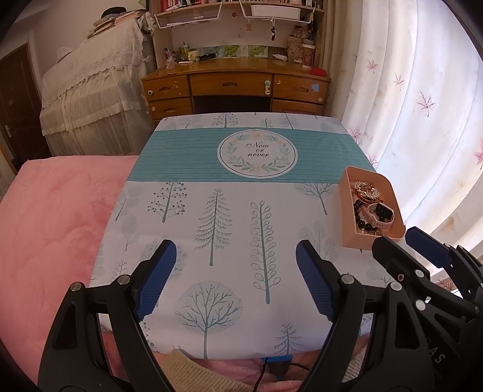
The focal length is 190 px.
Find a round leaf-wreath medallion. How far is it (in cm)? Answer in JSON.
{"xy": [250, 153], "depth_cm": 46.3}
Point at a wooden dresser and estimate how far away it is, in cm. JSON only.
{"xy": [287, 87], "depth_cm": 93.5}
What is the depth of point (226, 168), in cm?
42.7
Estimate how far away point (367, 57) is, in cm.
46.2
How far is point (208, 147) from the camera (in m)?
0.48
